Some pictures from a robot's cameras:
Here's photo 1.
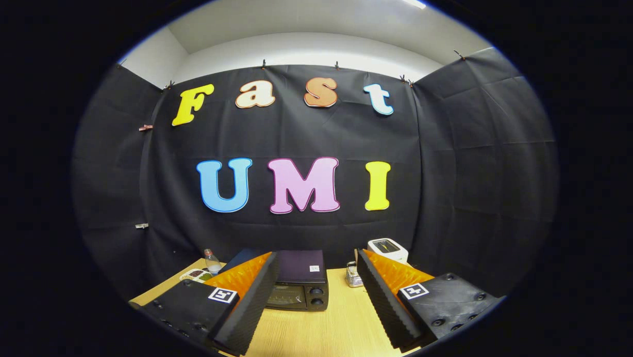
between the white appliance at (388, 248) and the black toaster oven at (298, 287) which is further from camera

the white appliance

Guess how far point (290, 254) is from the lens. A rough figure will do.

22 inches

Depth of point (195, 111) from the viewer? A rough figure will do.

32 inches

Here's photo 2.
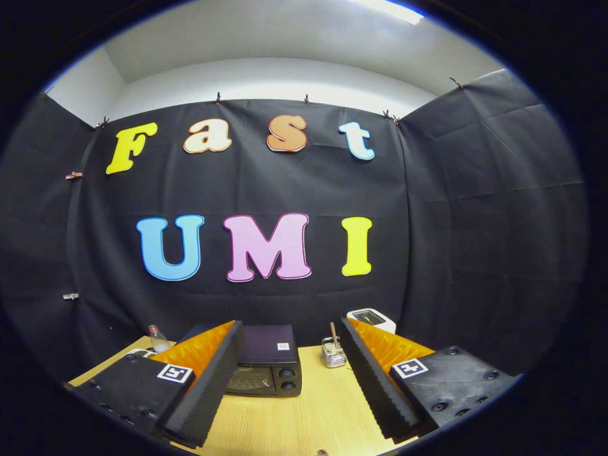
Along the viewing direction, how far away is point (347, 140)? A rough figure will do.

42 inches

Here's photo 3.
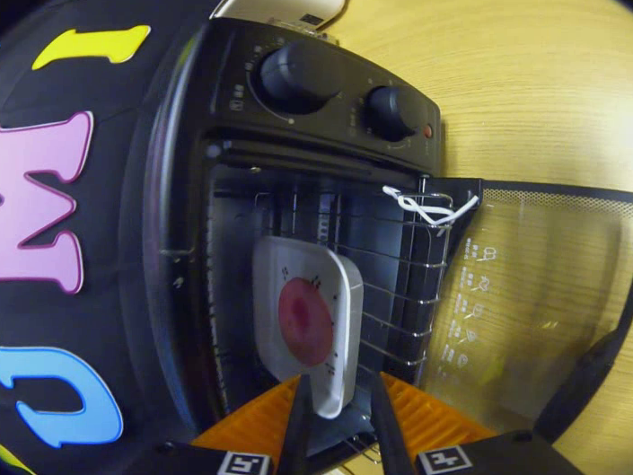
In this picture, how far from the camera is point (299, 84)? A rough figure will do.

4 inches

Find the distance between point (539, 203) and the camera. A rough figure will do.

6 inches

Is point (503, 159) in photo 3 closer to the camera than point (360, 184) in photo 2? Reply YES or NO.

YES

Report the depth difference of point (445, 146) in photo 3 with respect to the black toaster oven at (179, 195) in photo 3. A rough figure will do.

5 inches

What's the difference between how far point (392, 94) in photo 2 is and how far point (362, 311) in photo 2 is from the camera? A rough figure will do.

22 inches

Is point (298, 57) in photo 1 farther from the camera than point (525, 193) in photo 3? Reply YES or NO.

YES

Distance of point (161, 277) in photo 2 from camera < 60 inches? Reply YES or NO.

YES

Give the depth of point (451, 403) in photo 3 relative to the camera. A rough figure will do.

8 inches

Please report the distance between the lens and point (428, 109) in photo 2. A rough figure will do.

38 inches

